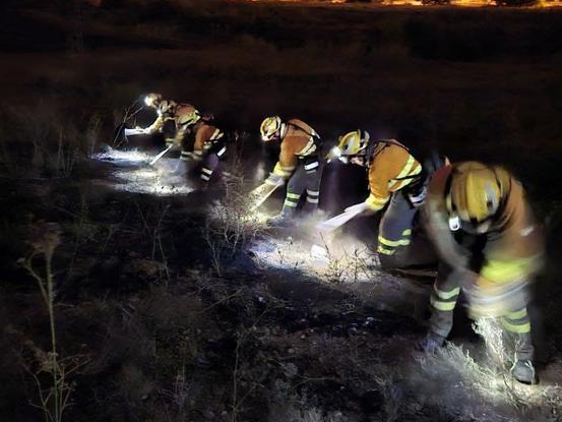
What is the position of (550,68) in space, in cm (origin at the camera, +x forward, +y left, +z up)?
(1825, -860, 456)

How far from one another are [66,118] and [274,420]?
424 inches

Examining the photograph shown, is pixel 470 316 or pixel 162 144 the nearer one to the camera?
pixel 470 316

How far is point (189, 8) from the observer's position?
30.5 m

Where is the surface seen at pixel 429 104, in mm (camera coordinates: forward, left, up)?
(13723, -3594, 2599)

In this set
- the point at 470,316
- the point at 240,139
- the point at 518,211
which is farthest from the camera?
the point at 240,139

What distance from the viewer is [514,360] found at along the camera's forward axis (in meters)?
4.16

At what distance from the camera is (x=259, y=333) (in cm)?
482

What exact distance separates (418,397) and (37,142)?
28.6ft

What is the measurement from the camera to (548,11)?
2868cm

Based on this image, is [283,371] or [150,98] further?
[150,98]

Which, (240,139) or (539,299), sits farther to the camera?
(240,139)

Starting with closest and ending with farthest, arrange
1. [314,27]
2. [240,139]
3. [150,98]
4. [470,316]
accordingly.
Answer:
[470,316] → [150,98] → [240,139] → [314,27]

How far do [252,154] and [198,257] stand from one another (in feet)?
17.6

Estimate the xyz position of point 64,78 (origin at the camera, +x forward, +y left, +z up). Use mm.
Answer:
(15969, 6356, 3874)

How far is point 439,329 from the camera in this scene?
4.41m

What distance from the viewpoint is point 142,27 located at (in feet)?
88.5

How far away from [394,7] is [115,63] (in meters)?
21.3

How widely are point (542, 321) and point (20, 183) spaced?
752cm

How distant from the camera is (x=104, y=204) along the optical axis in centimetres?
795

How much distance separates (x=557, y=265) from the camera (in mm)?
6502

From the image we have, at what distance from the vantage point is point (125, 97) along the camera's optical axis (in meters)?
14.5

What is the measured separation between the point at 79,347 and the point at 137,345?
1.57 feet
